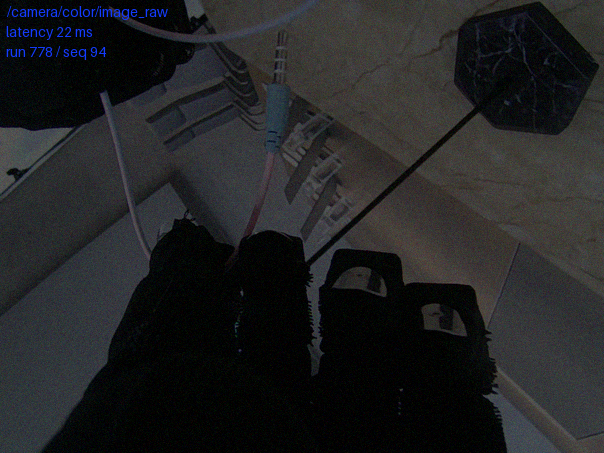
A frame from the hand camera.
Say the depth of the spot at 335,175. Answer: Approximately 59.8 centimetres
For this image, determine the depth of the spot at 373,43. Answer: Approximately 36.4 centimetres
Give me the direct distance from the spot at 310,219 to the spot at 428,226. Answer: Approximately 18.0 centimetres
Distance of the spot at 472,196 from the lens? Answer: Approximately 42.4 centimetres
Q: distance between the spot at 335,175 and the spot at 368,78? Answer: Approximately 19.9 centimetres
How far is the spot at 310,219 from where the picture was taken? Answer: Approximately 57.5 centimetres
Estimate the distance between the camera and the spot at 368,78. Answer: Approximately 42.0 centimetres
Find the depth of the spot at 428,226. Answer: Approximately 50.6 centimetres
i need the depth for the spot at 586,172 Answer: Approximately 27.1 centimetres
